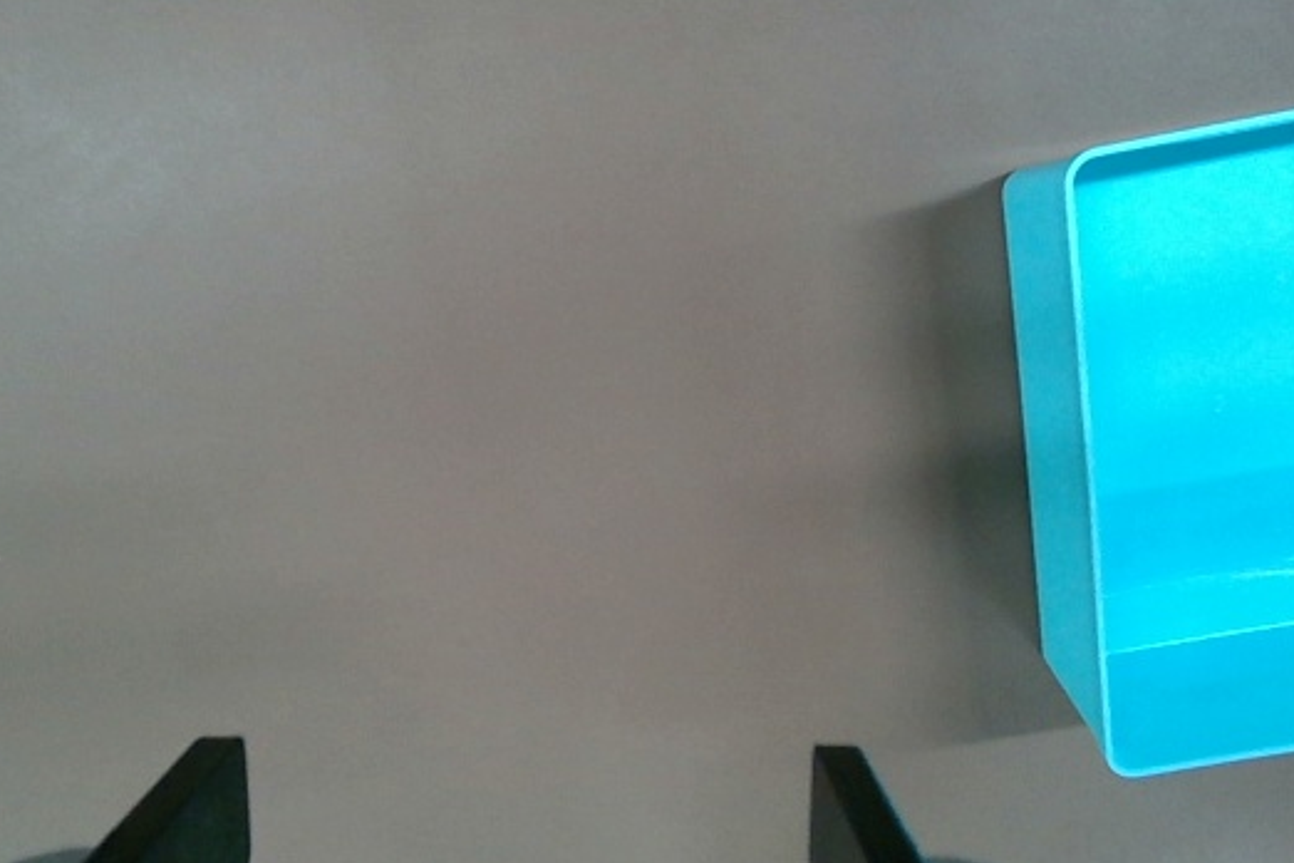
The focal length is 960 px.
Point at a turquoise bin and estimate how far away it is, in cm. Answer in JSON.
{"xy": [1198, 271], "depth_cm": 53.0}
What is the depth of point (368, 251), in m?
0.534
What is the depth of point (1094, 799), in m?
0.611
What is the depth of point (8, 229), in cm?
53.4
